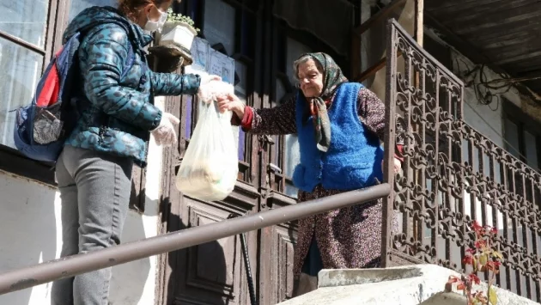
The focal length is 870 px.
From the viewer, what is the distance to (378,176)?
4.79 metres

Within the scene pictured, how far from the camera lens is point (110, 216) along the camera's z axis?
3891mm

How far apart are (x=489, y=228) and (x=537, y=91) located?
544 centimetres

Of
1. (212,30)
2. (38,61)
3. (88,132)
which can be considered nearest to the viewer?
(88,132)

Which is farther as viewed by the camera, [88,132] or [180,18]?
[180,18]

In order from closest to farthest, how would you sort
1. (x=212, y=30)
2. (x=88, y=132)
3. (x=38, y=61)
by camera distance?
(x=88, y=132)
(x=38, y=61)
(x=212, y=30)

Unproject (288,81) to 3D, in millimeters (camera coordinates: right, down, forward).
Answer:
(136, -550, 6691)

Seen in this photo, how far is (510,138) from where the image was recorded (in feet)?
32.0

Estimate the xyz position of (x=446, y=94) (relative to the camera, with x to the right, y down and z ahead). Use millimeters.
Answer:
(1096, -357, 5383)

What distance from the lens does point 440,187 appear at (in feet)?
16.6

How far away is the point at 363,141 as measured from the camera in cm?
479

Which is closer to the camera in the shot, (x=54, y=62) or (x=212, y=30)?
(x=54, y=62)

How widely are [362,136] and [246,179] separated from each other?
144cm

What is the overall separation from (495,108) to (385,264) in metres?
5.57

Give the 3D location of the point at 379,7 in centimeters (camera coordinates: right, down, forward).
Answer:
(98, -130, 775)

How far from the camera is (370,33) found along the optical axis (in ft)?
24.1

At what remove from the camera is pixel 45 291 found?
4.47 meters

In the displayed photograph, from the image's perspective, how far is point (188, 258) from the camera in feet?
17.6

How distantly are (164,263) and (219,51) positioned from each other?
5.57ft

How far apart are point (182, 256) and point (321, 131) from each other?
4.20ft

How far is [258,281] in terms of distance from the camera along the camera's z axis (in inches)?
228

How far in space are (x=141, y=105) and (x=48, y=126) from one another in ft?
1.40
